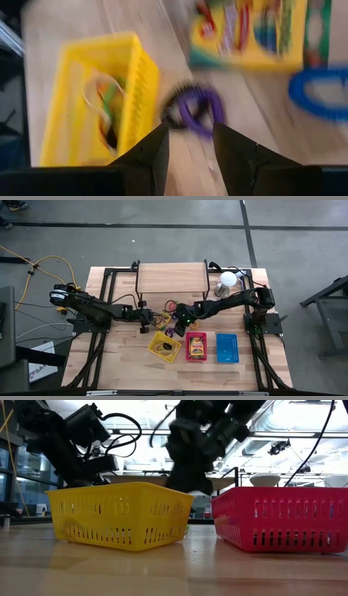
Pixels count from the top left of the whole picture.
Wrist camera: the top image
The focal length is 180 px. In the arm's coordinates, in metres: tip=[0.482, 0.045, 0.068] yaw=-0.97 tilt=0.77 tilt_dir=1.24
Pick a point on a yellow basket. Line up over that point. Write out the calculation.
Yellow basket: at (93, 109)
Going straight down, the gripper lands at: (225, 132)
Offset right in the image ≈ -0.161 m
Offset up in the image ≈ 0.032 m
Image right, in the arm's axes = (cos(yaw), sin(yaw)) = (cos(-0.97), sin(-0.97)) = (0.565, -0.825)
Image up, in the arm's axes = (-sin(yaw), cos(yaw)) = (0.825, 0.565)
Move = offset right · image right + offset up · image up = -0.161 · (0.565, -0.825) + 0.032 · (0.825, 0.565) = (-0.065, 0.151) m
New position = tip + move = (0.482, 0.045) + (-0.065, 0.151) = (0.417, 0.196) m
Distance to move = √((-0.065)² + 0.151²) = 0.164 m
Lined up before the move (within 0.02 m)? 0.164 ≥ 0.02, so no
